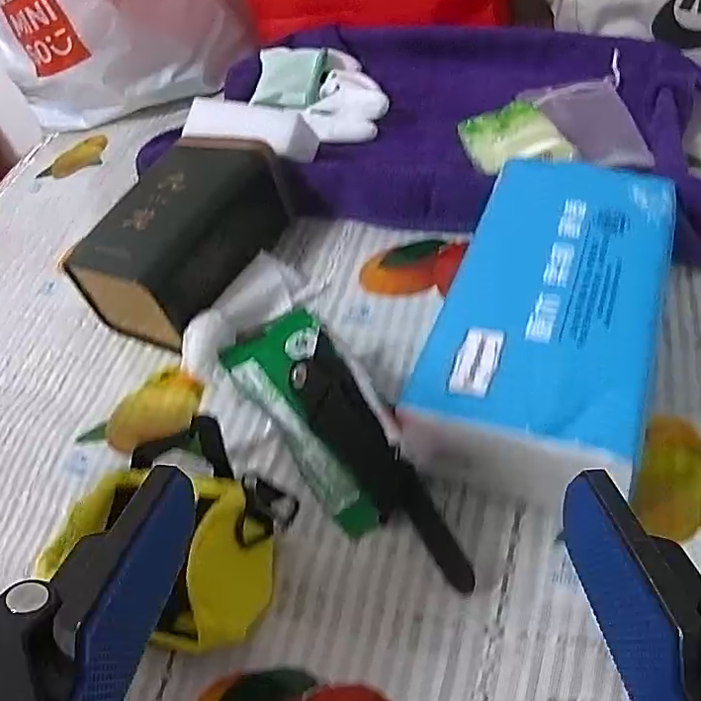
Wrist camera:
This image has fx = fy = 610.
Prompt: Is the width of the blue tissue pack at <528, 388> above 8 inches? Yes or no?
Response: No.

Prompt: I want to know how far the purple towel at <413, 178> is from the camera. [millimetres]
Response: ~335 millimetres.

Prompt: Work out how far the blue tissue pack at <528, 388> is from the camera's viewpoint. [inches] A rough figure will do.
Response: ~8 inches.

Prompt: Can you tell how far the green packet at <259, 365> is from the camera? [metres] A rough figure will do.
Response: ~0.31 metres.

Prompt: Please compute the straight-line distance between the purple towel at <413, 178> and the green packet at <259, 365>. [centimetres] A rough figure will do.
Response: ~13 centimetres.

